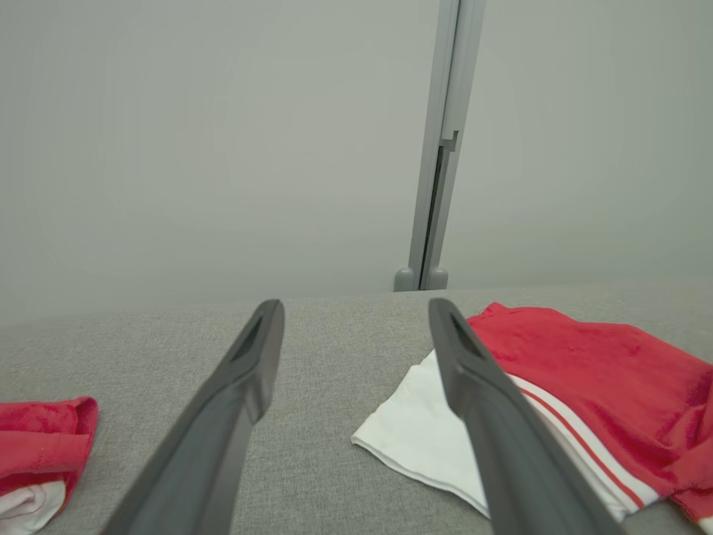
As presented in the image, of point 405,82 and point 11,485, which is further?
point 405,82

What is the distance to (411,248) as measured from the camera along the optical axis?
0.732 m

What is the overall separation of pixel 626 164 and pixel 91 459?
91.3 centimetres

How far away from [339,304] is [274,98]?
0.374m

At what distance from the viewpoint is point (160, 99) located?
1.823 feet

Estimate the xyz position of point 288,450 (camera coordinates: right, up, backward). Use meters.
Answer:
(-0.040, -0.109, -0.211)

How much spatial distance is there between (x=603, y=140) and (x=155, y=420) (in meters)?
0.823

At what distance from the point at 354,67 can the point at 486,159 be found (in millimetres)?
282

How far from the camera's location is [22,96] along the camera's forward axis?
1.719 ft

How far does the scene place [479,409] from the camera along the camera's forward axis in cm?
7.1

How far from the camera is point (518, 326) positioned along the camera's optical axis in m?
0.297

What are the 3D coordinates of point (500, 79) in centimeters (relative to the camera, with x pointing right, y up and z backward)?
(24.0, 31.4, -60.9)

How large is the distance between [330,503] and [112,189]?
24.38 inches

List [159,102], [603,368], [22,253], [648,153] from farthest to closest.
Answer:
[648,153] > [22,253] > [159,102] > [603,368]

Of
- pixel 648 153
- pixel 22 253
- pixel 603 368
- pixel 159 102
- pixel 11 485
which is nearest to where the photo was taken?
pixel 11 485

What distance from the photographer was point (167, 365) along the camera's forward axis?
0.926 feet

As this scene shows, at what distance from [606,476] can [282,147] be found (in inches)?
23.11

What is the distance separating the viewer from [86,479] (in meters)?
0.193

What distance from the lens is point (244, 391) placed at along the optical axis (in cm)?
7.6

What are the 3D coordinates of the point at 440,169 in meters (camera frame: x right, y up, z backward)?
(0.157, 0.182, -0.680)

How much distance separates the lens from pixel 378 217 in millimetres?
690

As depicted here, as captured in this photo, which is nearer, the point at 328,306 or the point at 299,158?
the point at 328,306
